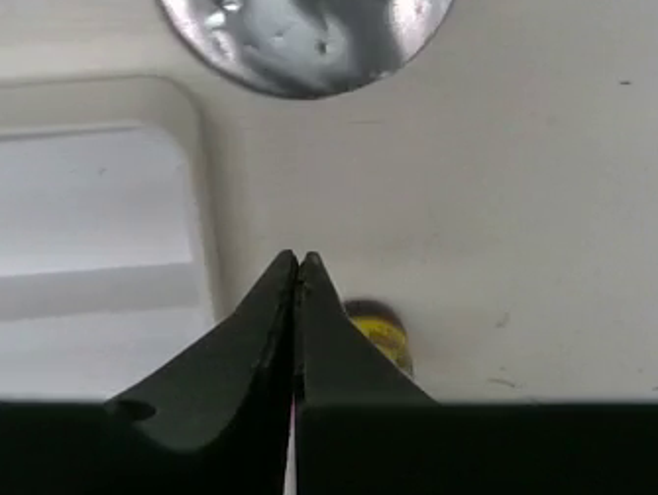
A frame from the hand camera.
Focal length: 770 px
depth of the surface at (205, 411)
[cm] about 7.7 centimeters
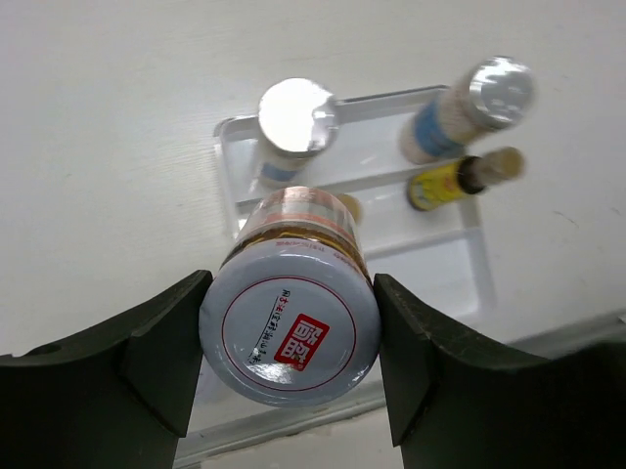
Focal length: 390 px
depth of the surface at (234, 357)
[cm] about 12.7 centimeters
